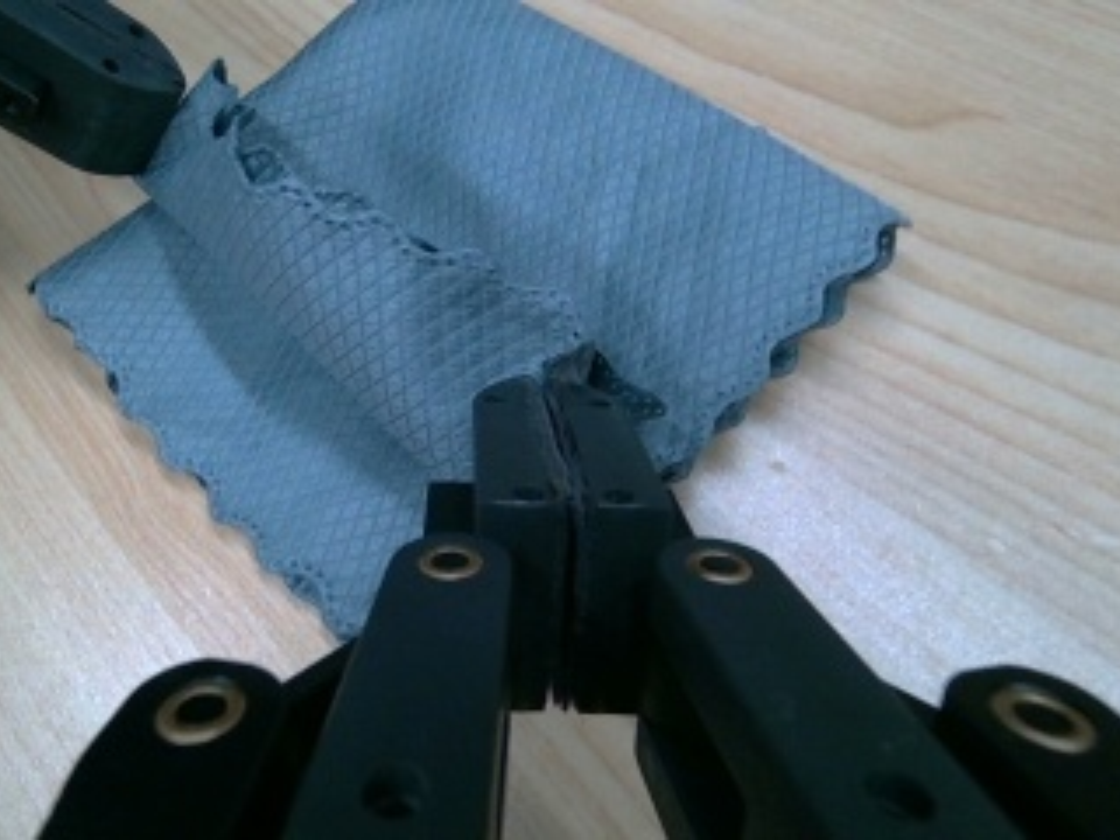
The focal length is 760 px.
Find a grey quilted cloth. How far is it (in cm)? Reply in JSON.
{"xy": [467, 215], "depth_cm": 14.6}
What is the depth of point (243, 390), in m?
0.130
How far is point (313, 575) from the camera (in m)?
0.106
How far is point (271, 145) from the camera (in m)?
0.130
